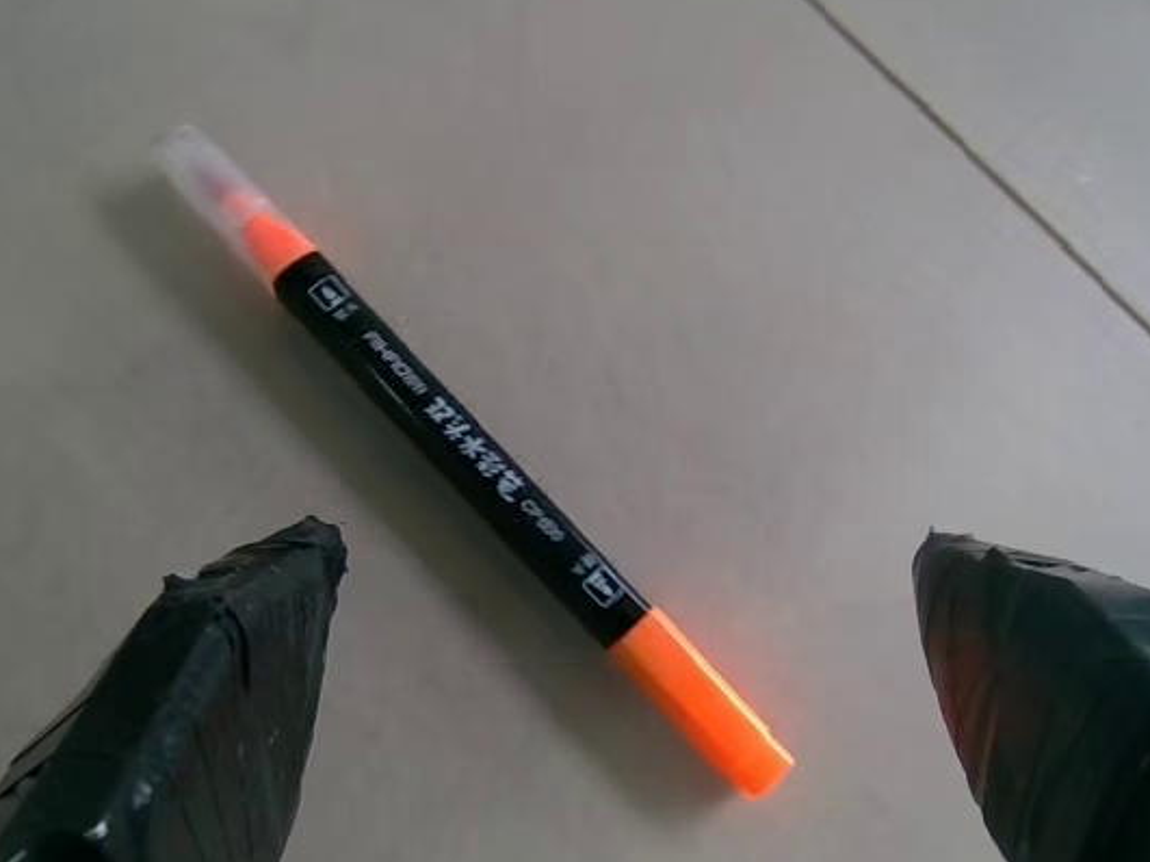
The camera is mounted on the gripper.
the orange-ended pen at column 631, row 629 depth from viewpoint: 13.9 centimeters.
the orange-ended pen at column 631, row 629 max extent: 15.8 centimeters.
